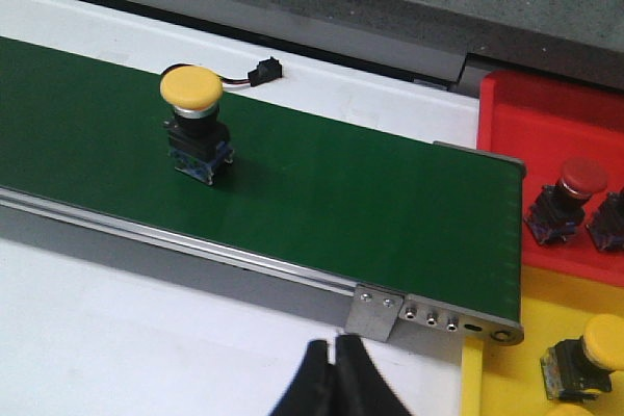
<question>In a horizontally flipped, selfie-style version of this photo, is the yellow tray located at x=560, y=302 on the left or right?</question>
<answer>Left.</answer>
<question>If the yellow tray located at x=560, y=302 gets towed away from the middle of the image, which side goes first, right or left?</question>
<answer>Right.</answer>
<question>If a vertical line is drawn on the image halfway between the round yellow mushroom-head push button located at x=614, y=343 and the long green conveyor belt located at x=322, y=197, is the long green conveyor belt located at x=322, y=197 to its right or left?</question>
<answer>Left.</answer>
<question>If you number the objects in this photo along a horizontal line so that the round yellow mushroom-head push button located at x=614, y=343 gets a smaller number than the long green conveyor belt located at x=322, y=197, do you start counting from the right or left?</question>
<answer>Right.</answer>
